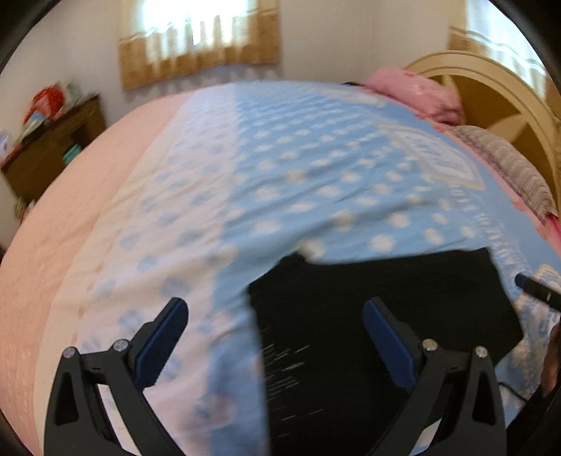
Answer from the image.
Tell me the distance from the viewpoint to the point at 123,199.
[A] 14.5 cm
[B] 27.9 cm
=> B
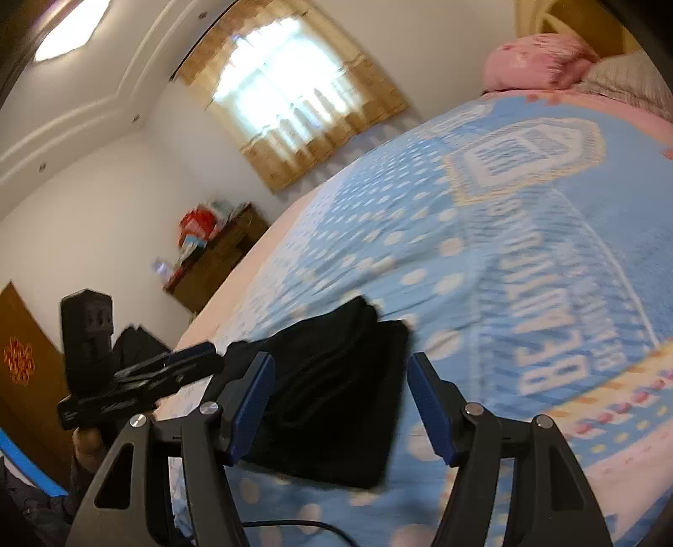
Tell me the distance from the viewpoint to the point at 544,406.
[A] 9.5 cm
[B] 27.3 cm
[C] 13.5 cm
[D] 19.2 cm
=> A
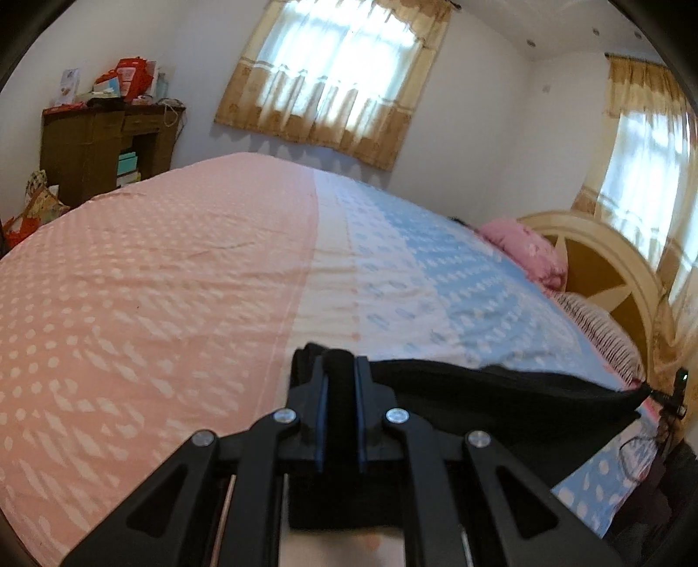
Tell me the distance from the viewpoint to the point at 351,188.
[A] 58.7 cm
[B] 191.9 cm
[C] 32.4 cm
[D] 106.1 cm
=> D
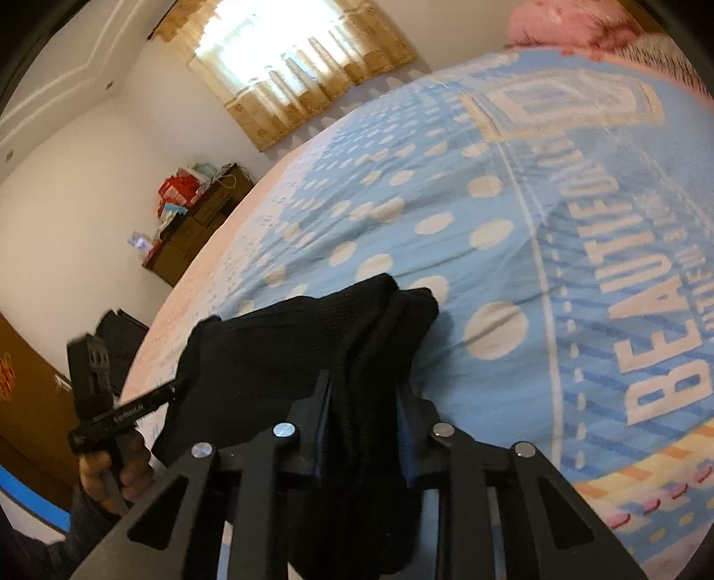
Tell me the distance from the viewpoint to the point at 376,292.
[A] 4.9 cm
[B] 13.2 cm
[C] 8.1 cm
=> B
